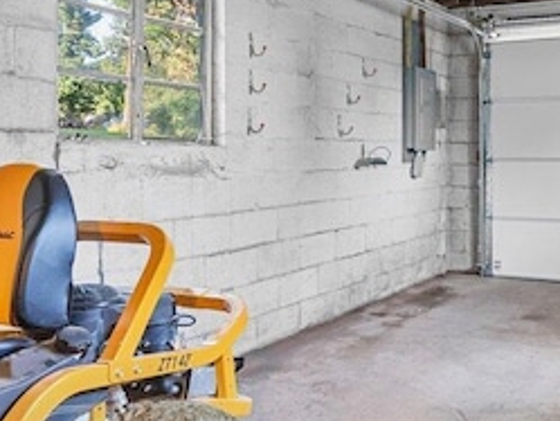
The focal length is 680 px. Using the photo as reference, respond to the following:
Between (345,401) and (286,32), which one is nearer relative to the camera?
(345,401)

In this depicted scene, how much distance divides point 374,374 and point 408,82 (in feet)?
9.48

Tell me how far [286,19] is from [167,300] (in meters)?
2.74

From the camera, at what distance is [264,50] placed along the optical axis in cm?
425

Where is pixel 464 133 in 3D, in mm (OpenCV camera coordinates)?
(1837, -759, 6465)

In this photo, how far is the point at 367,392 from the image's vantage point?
3427 mm

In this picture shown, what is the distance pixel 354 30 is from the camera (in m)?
5.08

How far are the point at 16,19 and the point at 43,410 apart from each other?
197 cm

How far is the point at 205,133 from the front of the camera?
13.2ft

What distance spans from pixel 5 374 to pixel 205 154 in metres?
2.33

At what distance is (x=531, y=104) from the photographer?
5.96 meters

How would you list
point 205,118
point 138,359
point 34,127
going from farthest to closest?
point 205,118
point 34,127
point 138,359

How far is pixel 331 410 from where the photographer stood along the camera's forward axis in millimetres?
3223

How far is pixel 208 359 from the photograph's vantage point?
6.98 feet

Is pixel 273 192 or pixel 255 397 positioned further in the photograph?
pixel 273 192

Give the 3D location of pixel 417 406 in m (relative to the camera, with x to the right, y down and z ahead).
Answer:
(0.66, 0.93, 3.19)

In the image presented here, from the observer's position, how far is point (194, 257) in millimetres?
3906

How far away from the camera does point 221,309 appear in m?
2.35

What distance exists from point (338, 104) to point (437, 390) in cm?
235

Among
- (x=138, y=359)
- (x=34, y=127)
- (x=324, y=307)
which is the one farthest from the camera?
(x=324, y=307)

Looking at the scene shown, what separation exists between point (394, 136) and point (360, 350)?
2.18 m

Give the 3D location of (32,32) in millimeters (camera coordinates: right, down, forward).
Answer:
(-1005, -761, 3133)

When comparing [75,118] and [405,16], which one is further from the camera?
[405,16]
